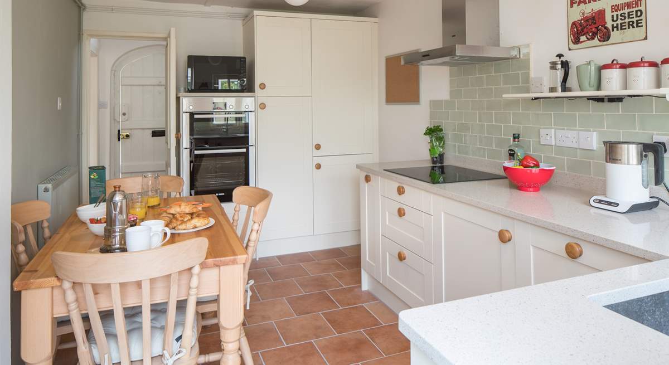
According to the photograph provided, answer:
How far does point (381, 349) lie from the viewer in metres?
2.61

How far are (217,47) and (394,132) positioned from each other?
185cm

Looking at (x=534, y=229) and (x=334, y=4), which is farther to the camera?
(x=334, y=4)

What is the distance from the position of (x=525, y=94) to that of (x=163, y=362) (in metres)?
2.08

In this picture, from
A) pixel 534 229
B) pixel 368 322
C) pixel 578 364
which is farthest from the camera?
pixel 368 322

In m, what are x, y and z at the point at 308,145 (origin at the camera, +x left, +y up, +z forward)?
(0.24, 0.34, 4.39)

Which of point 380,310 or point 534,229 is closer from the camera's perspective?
point 534,229

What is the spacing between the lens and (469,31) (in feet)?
9.74

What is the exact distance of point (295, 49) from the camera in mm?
4258

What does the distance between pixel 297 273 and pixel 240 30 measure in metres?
2.39

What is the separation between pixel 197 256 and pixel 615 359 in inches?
47.5

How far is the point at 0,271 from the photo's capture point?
1.40 metres

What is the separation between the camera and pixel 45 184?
9.48 ft

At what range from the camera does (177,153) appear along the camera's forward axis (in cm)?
425

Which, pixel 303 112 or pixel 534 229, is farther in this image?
pixel 303 112

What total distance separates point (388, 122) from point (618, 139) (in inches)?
93.0

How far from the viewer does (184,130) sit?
3988 millimetres

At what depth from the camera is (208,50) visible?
4.52 m

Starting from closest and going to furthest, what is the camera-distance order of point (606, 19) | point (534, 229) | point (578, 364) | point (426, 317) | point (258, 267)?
point (578, 364) < point (426, 317) < point (534, 229) < point (606, 19) < point (258, 267)

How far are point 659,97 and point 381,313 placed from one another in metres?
1.93

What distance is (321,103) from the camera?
440cm

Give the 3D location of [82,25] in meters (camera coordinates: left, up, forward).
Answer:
(2.17, 1.36, 4.15)

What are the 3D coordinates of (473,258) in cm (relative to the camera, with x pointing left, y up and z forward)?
(-65, -36, 225)
